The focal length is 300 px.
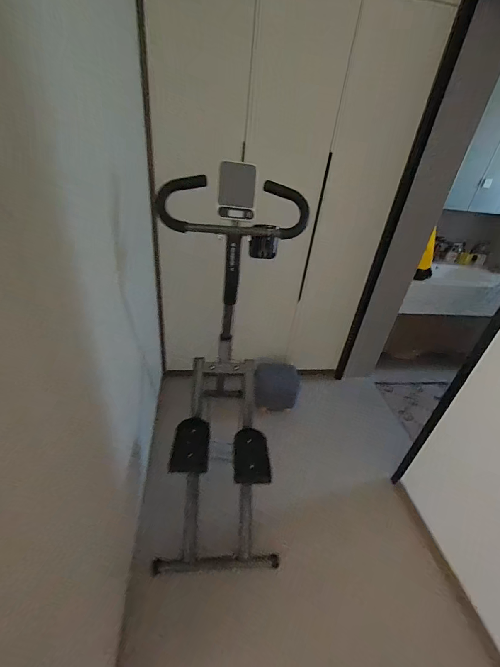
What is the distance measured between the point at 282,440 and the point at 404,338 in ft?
3.785

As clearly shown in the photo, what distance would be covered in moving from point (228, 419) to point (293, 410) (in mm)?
852

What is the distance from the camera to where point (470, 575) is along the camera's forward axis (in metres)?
1.165

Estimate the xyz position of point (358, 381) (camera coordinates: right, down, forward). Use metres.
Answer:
(0.807, 0.359, 2.234)

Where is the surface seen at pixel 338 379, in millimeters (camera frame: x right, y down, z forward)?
(654, 340, 2230)

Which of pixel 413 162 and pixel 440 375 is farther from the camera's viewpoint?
pixel 440 375

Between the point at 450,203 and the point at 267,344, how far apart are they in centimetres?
179.2

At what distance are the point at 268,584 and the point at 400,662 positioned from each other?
0.483 metres

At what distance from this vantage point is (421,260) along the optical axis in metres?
1.841

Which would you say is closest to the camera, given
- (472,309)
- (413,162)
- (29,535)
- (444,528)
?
(29,535)

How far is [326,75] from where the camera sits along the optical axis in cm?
131.6

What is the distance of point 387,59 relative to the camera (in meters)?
1.296

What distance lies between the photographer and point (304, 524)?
1.302m

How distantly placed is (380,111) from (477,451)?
1536 mm

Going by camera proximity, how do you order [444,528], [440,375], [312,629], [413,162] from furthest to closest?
1. [440,375]
2. [413,162]
3. [444,528]
4. [312,629]

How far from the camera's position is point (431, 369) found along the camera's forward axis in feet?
6.840

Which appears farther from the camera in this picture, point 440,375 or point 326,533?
point 440,375

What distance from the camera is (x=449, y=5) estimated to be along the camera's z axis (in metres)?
1.209

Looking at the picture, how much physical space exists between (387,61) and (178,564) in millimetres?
2257

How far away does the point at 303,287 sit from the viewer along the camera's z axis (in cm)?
182.9

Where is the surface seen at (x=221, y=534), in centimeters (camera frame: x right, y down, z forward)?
(-11.7, 81.8, 122.3)

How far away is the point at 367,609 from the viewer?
1.124 meters

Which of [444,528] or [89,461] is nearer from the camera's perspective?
[89,461]
